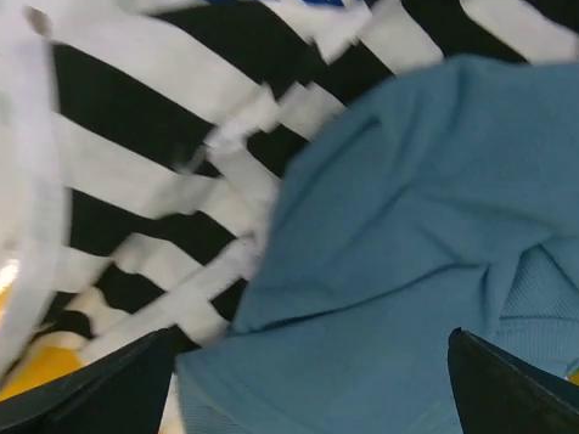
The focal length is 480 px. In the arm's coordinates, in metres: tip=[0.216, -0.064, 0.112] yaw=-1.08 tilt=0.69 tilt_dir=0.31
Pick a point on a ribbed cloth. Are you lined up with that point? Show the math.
Ribbed cloth: pixel (502, 202)
Going straight down, the gripper lands at: (294, 310)
Gap right in the picture ≈ 0.077 m
Gap up in the picture ≈ 0.043 m
Picture right, in the arm's axes = (cos(yaw), sin(yaw)) = (cos(-1.08), sin(-1.08)) = (0.471, -0.882)
Picture up, in the arm's axes = (-sin(yaw), cos(yaw)) = (0.882, 0.471)
Move = gap right × picture right + gap up × picture up = 0.077 × (0.471, -0.882) + 0.043 × (0.882, 0.471) = (0.074, -0.048) m
Goal = tip + move = (0.216, -0.064) + (0.074, -0.048) = (0.290, -0.112) m
Length of the move = √(0.074² + (-0.048)²) = 0.088 m
Lined up (within 0.02 m)? 0.088 ≥ 0.02, so no
